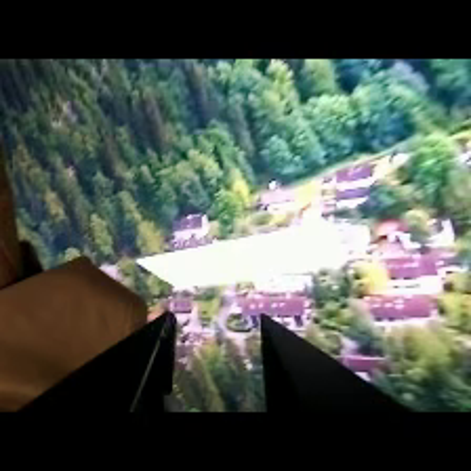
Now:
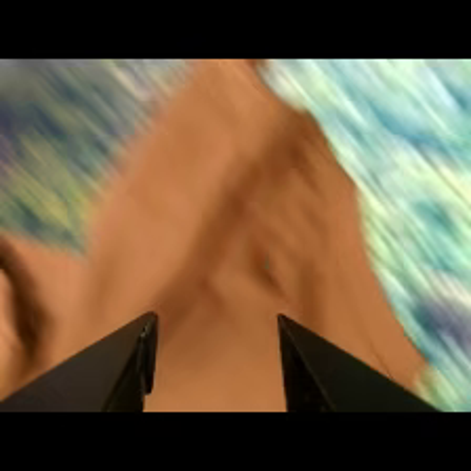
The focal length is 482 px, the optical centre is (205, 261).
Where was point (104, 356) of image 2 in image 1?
on the gripper
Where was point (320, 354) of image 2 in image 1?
on the gripper
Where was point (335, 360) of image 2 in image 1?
on the gripper
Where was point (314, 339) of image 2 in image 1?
on the gripper
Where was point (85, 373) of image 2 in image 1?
on the gripper
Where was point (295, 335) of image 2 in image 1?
on the gripper
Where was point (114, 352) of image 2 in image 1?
on the gripper
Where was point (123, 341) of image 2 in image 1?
on the gripper
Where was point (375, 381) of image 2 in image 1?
on the gripper
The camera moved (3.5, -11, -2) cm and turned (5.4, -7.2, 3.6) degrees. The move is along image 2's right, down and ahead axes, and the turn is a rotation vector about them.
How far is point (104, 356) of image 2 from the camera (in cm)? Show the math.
Same point in image 1: it moves with the camera, so can't triangulate
Depth by eye ≈ 15.0 cm
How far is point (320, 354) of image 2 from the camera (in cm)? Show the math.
Same point in image 1: it moves with the camera, so can't triangulate
Depth by eye ≈ 15.7 cm
